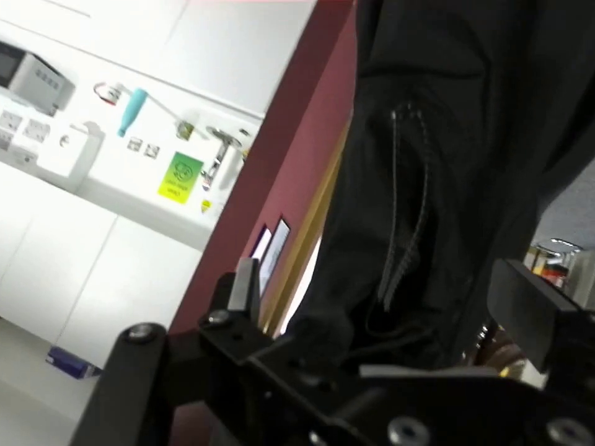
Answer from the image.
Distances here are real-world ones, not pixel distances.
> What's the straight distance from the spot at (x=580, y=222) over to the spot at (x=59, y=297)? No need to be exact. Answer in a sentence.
The Euclidean distance from the spot at (x=580, y=222) to the spot at (x=59, y=297) measures 13 feet.
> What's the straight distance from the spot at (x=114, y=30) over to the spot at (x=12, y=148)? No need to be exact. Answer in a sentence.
The Euclidean distance from the spot at (x=114, y=30) to the spot at (x=12, y=148) measures 4 feet.
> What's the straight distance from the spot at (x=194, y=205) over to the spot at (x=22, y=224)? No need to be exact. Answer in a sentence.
The Euclidean distance from the spot at (x=194, y=205) to the spot at (x=22, y=224) measures 3 feet.
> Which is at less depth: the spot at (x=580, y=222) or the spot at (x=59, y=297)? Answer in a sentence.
From the camera's viewpoint, the closer of the spot at (x=580, y=222) and the spot at (x=59, y=297) is the spot at (x=59, y=297).
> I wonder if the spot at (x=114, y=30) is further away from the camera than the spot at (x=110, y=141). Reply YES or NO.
NO
